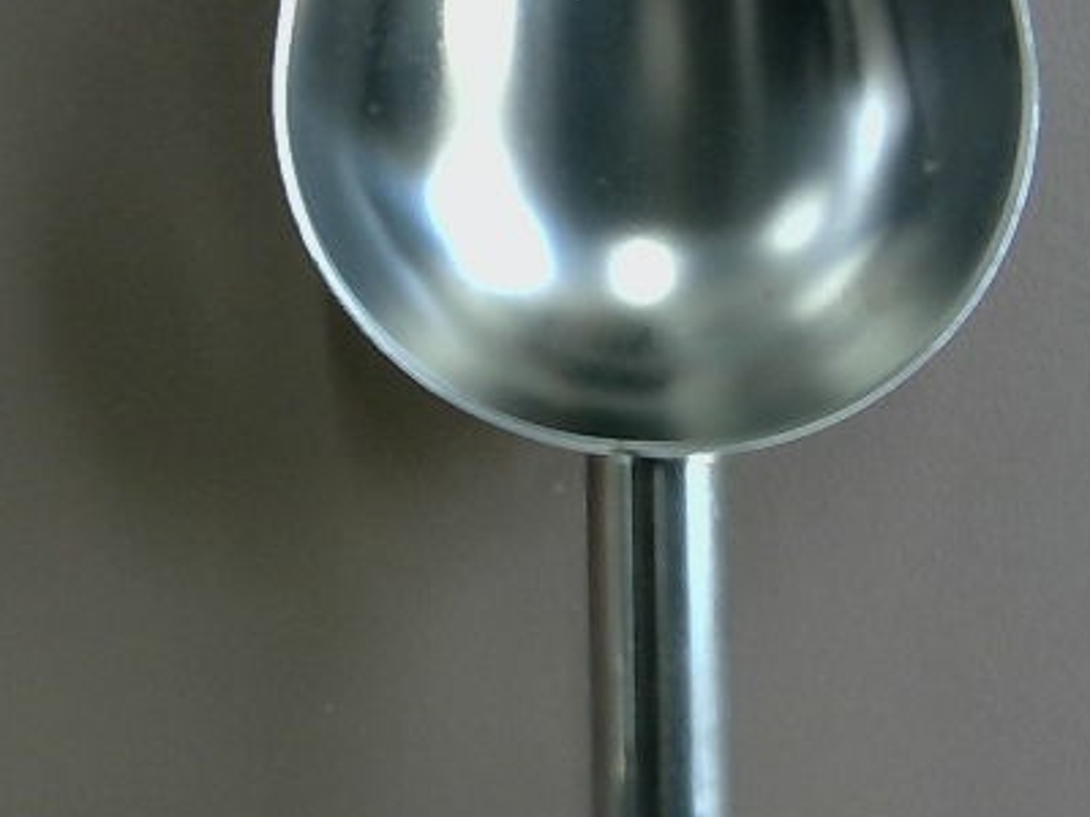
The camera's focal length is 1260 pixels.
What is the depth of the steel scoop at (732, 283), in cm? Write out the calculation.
Actual span ≈ 7.9 cm
Endpoints: (331, 283), (985, 283)
Span in the image = 985 − 331 = 654 px
Distance = focal length × actual span / span in the image = 1260 × 7.9 / 654 = 15.2 cm
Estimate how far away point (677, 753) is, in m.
0.20
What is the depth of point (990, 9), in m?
0.16
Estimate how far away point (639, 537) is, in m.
0.20
